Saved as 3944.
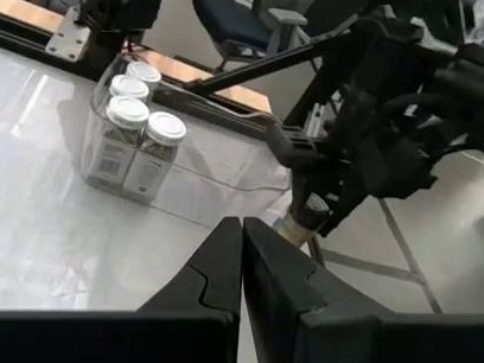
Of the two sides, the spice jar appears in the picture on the left.
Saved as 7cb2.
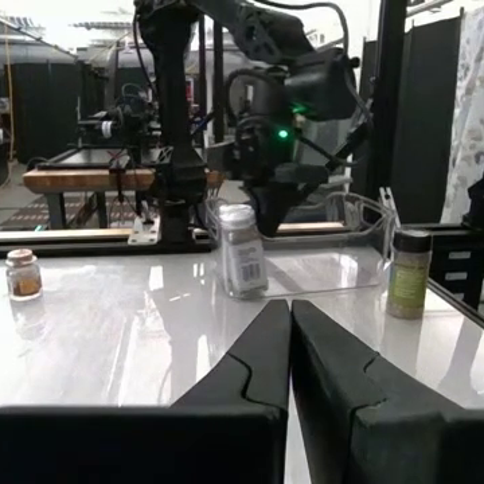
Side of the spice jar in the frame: left.
